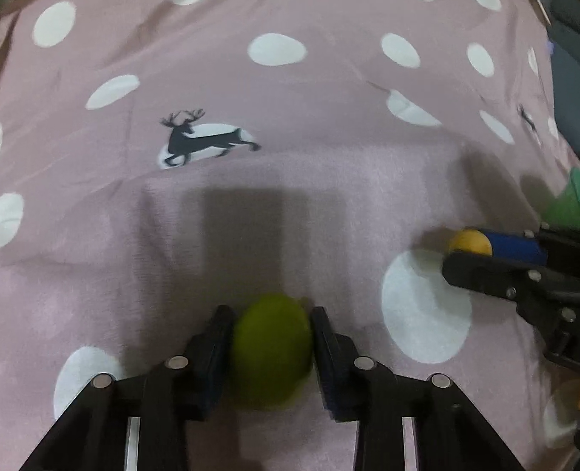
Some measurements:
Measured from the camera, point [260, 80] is 9.2 inches away.
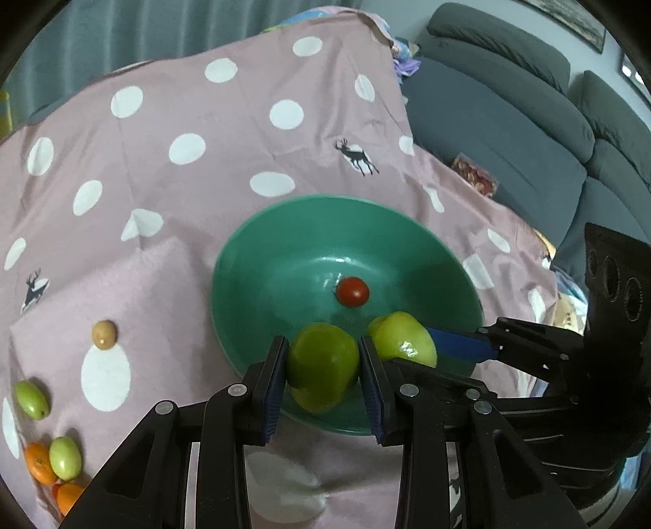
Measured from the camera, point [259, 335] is 7.9 inches away.
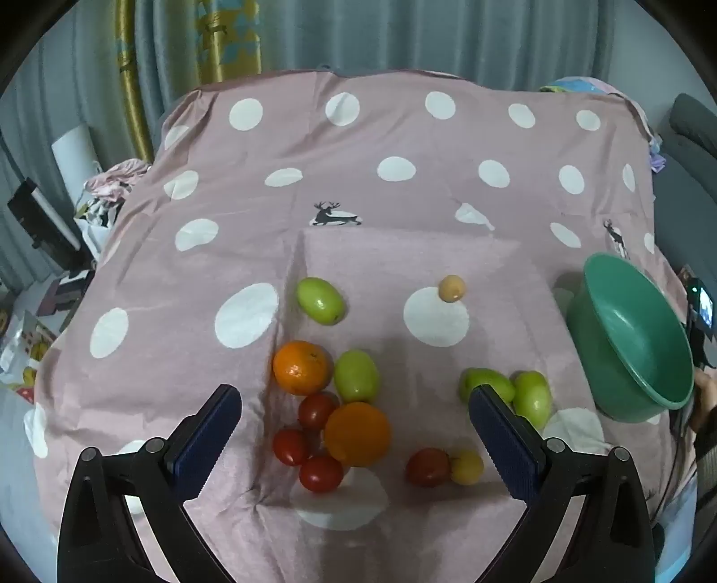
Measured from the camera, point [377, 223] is 14.1 inches away.
